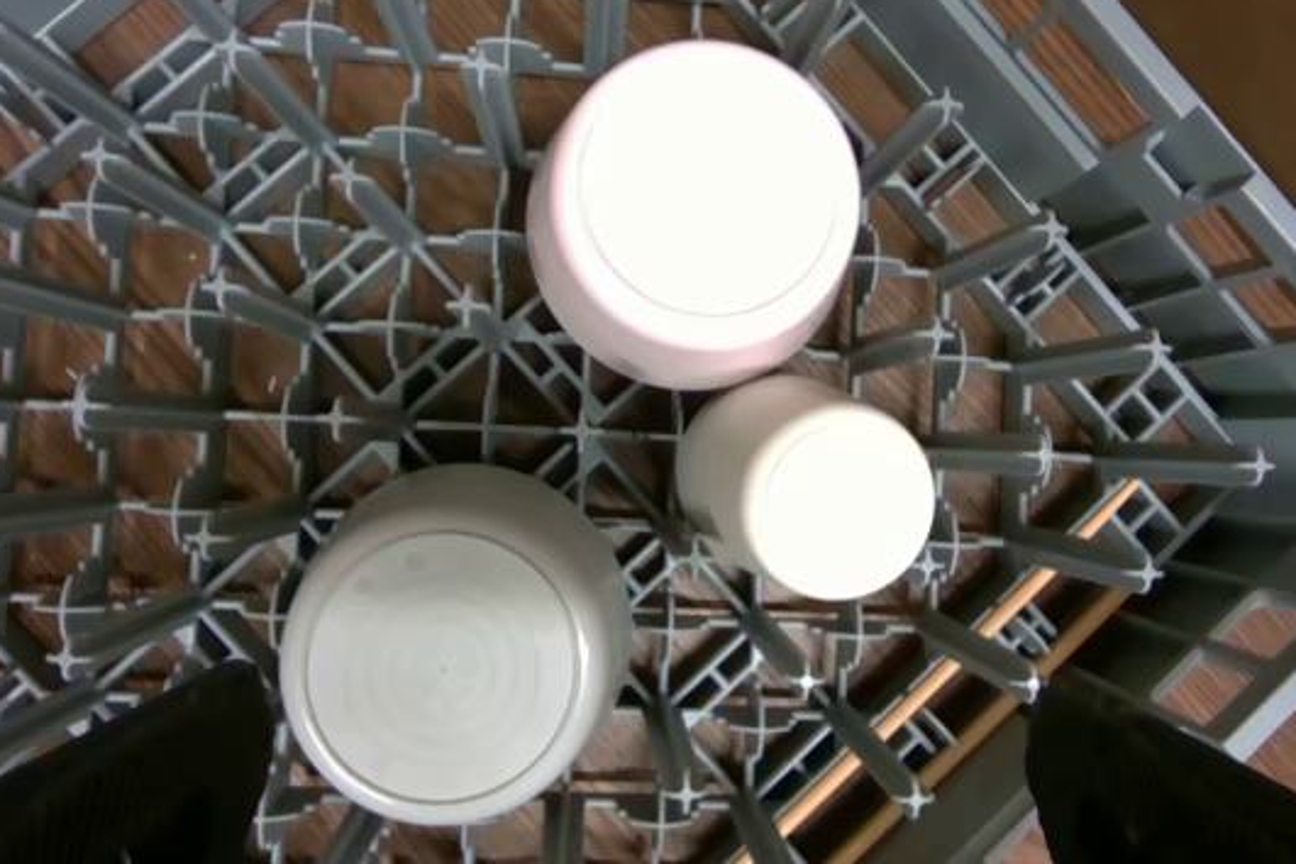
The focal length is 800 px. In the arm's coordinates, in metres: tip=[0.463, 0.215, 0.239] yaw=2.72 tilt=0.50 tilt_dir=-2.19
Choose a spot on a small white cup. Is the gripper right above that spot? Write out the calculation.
Small white cup: pixel (806, 477)
Going straight down, the gripper lands at: (594, 544)
Error right in the image: about 0.057 m
Error up in the image: about 0.024 m
Image right, in the arm's axes = (cos(yaw), sin(yaw)) = (cos(2.72), sin(2.72)) = (-0.912, 0.409)
Image up, in the arm's axes = (-sin(yaw), cos(yaw)) = (-0.409, -0.912)
Move = error right * image right + error up * image up = 0.057 * (-0.912, 0.409) + 0.024 * (-0.409, -0.912) = (-0.062, 0.001) m
Goal = tip + move = (0.463, 0.215) + (-0.062, 0.001) = (0.401, 0.216) m
Length of the move = sqrt((-0.062)^2 + 0.001^2) = 0.062 m
Lined up (within 0.02 m)? 0.062 >= 0.02, so no
